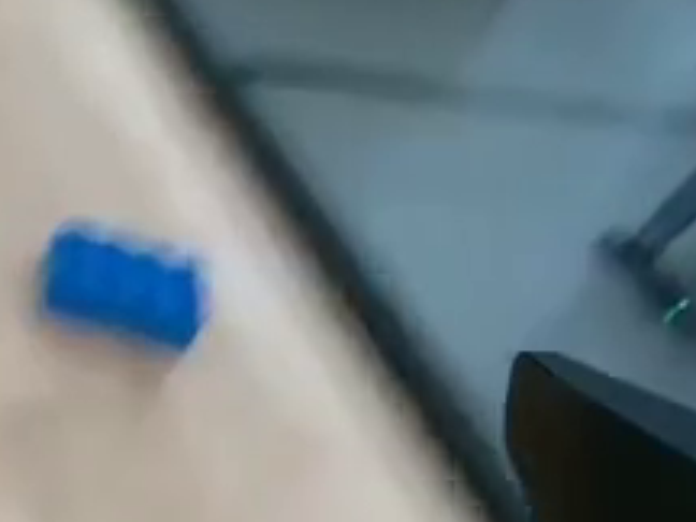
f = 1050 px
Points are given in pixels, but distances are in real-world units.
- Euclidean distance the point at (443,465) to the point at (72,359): 16.4 centimetres.
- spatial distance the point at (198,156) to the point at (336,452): 17.5 centimetres.
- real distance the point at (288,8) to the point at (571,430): 281.2 centimetres.
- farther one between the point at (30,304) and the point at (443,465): The point at (443,465).
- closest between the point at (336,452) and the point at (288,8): The point at (336,452).
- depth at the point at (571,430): 10.1 centimetres.
